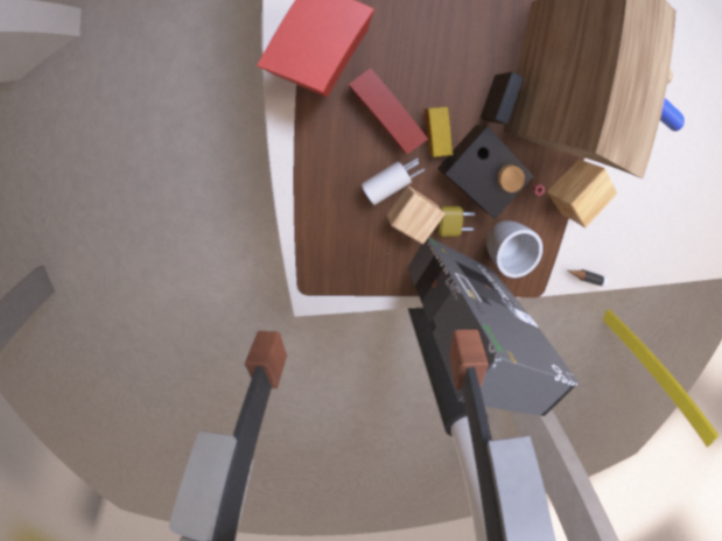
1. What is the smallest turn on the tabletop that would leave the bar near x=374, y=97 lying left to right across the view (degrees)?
about 49 deg
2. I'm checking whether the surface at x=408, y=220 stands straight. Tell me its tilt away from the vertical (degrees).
about 90 deg
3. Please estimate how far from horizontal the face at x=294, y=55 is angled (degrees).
about 0 deg
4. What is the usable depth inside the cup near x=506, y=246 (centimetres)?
about 4 centimeters
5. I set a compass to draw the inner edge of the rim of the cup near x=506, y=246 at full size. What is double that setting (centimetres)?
about 5 centimeters
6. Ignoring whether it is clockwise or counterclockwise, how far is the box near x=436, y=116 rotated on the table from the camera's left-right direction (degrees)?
about 79 deg
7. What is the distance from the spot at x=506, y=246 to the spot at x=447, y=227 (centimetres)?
about 10 centimeters
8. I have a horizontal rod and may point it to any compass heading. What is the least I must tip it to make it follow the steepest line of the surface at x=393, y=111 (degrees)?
about 0 deg
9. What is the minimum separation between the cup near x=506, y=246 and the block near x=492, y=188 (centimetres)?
about 2 centimeters
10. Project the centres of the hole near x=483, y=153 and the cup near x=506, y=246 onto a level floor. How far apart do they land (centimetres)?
about 13 centimeters
